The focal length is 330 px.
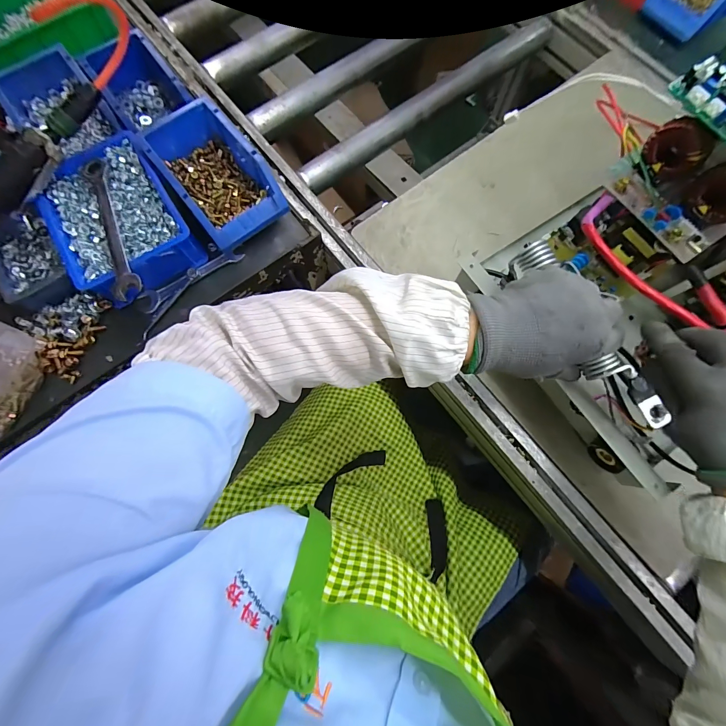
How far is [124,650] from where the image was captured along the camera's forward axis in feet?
0.408

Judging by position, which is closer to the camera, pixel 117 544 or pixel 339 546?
pixel 117 544

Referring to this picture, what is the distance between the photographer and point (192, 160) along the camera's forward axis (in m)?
0.476

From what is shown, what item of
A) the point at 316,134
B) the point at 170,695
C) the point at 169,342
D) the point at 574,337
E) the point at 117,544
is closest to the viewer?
the point at 170,695

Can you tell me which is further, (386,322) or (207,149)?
(207,149)

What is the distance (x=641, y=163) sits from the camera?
338 mm

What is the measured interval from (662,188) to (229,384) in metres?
0.453

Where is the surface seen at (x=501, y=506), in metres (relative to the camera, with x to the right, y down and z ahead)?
(0.231, 0.240, 0.556)

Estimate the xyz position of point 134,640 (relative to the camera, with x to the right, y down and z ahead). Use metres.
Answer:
(-0.088, 0.107, 0.128)

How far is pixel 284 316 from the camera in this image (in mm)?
244

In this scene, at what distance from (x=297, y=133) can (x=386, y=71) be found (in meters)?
0.385

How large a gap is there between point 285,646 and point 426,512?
415 millimetres

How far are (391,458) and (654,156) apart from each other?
1.613 feet

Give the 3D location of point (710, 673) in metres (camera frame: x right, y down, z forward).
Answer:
(0.262, 0.234, 0.250)

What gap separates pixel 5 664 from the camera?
0.099m

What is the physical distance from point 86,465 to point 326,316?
16.0cm

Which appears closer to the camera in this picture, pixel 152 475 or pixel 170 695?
pixel 170 695

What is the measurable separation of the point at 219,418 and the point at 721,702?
0.408m

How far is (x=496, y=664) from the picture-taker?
713 millimetres

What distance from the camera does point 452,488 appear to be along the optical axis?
21.44 inches

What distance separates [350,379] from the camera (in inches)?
10.87

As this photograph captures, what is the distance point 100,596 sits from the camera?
128 mm

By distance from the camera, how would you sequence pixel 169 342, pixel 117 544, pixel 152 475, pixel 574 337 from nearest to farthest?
1. pixel 117 544
2. pixel 152 475
3. pixel 169 342
4. pixel 574 337
